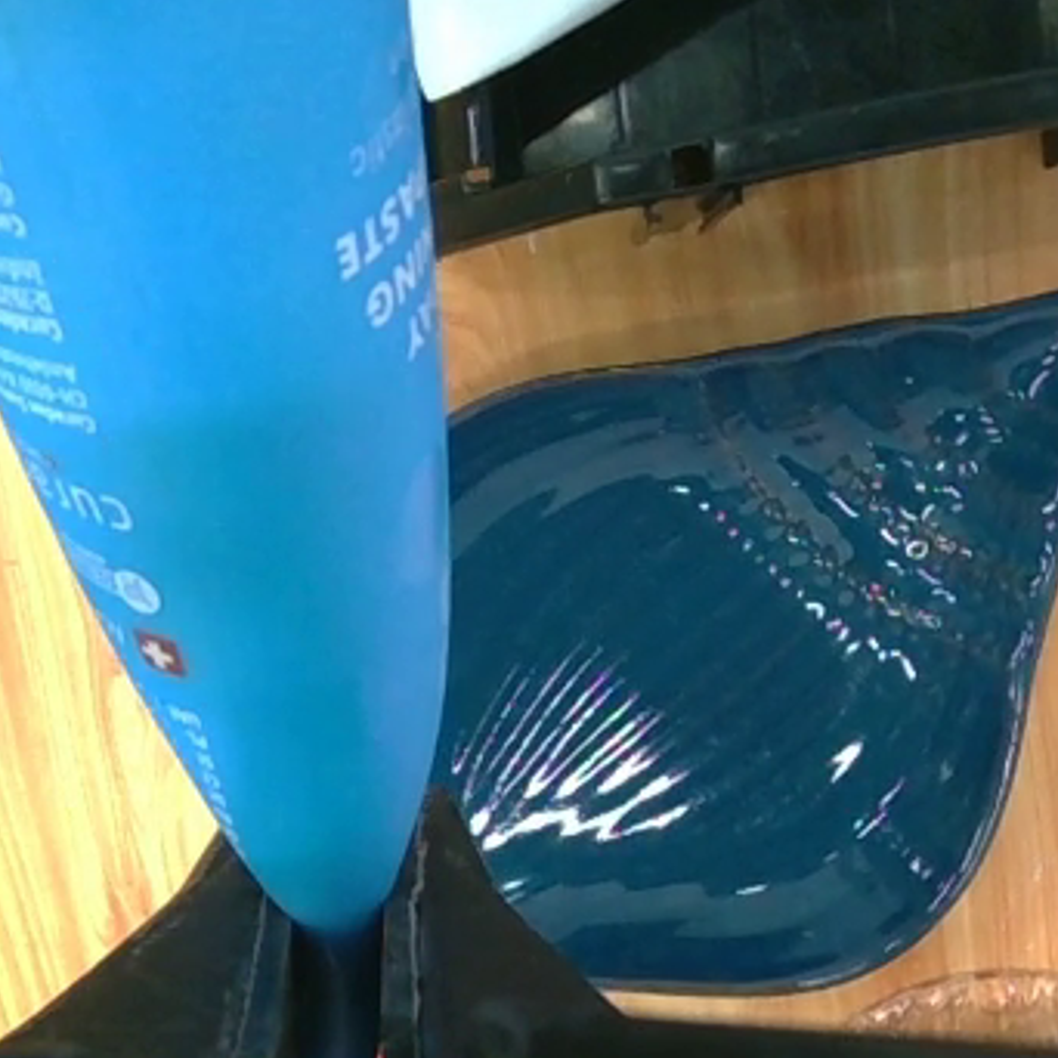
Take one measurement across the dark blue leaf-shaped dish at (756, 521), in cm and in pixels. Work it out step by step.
Physical size ≈ 14.7 cm
Edges: (756, 988), (781, 348)
Apparent size = sqrt((781 - 756)^2 + (988 - 348)^2) = 640 px
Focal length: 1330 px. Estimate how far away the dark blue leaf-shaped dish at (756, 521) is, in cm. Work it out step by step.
Distance from the camera = focal length * physical size / apparent size = 1330 * 14.7 / 640 = 30.5 cm
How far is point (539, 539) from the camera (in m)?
0.307
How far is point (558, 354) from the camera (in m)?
0.322
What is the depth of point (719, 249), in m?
0.312
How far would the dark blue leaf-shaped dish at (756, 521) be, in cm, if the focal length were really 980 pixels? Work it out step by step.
Distance from the camera = focal length * physical size / apparent size = 980 * 14.7 / 640 = 22.5 cm
